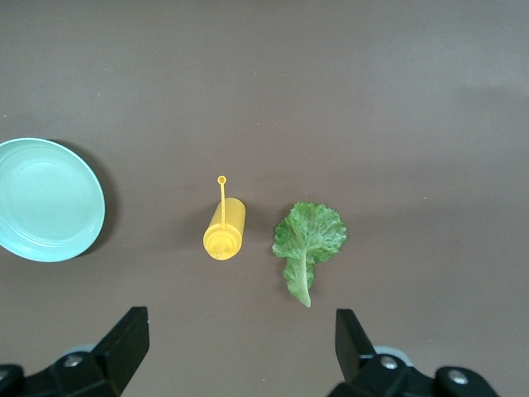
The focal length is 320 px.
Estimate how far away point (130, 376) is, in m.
0.13
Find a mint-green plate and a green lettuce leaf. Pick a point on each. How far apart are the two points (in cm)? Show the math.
Mint-green plate: pixel (52, 200), depth ≈ 51.2 cm
Green lettuce leaf: pixel (311, 235), depth ≈ 52.5 cm
Gap across the image ≈ 42.3 cm
Depth gap = 52.5 − 51.2 = 1.3 cm
Distance = √(gap across the image² + depth gap²) = √(42.3² + 1.3²) = 42.3 cm
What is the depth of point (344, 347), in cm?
13.1
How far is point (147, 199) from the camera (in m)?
0.52
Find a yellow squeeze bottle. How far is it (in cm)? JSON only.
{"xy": [223, 236], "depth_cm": 38.2}
